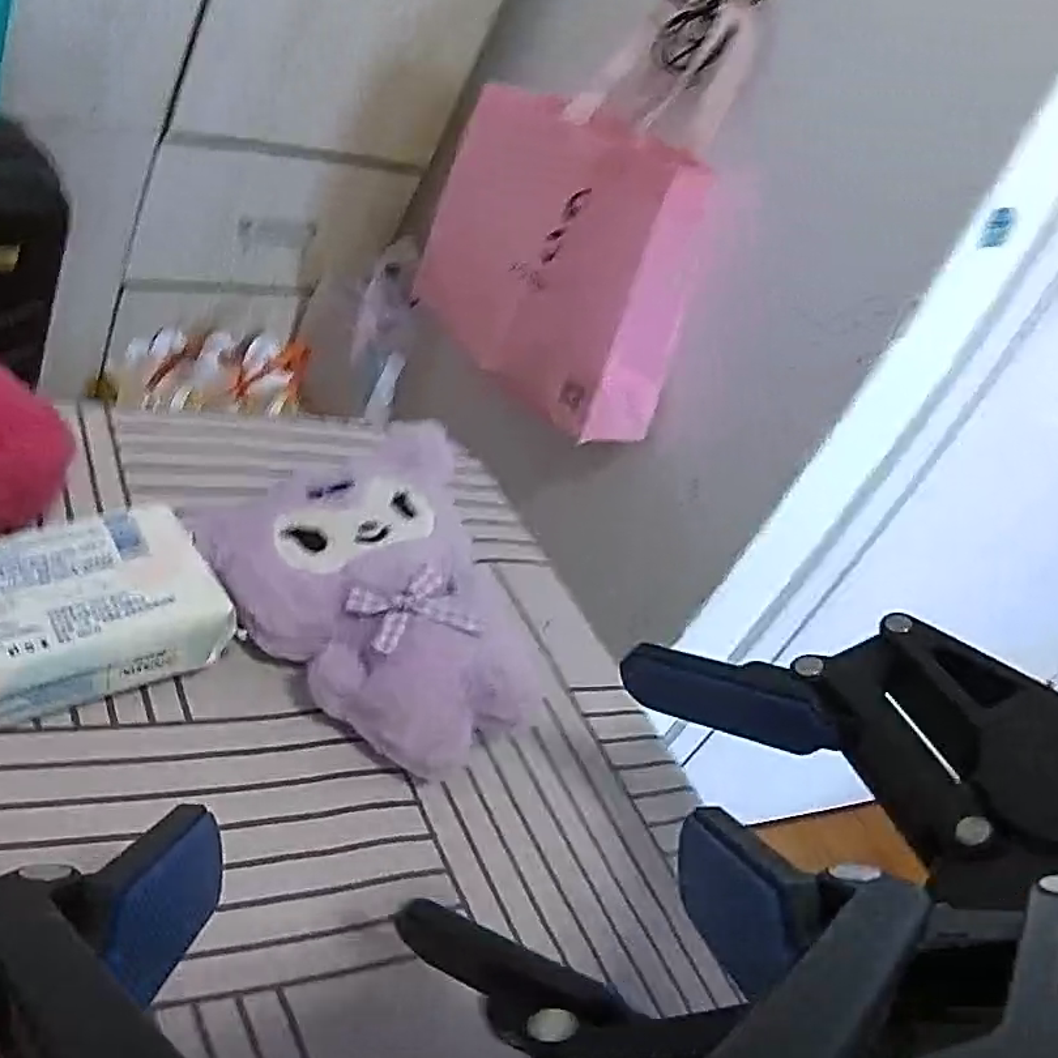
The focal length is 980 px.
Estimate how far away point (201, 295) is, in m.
1.105
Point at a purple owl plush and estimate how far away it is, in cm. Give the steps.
Position in the image: (352, 572)
Edge pixels: (286, 659), (488, 572)
Size in pixels = √((488 − 286)² + (659 − 572)²) = 220 px
Physical size ≈ 6.3 cm
Distance = focal length × physical size / size in pixels = 980 × 6.3 / 220 = 28.1 cm
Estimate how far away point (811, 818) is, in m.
1.351
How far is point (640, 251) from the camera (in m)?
0.753
